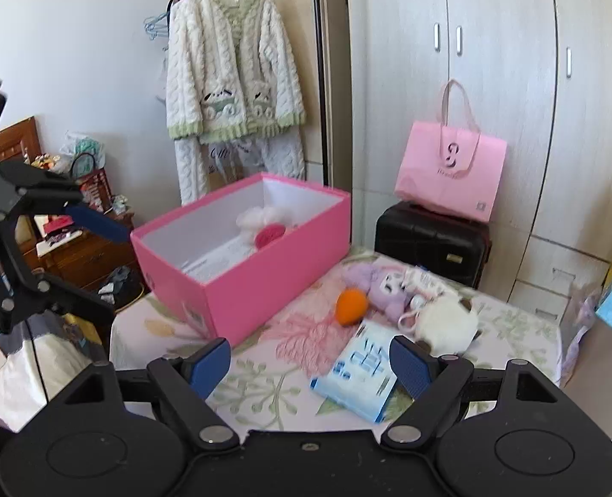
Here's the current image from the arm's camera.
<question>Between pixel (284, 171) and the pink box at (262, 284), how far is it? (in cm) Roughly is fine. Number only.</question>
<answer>112</answer>
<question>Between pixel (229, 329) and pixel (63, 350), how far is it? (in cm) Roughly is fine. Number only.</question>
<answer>71</answer>
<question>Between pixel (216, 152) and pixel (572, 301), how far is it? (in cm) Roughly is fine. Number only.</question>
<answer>180</answer>
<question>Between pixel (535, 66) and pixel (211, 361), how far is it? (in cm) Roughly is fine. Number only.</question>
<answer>107</answer>
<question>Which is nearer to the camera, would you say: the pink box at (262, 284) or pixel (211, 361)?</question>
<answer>pixel (211, 361)</answer>
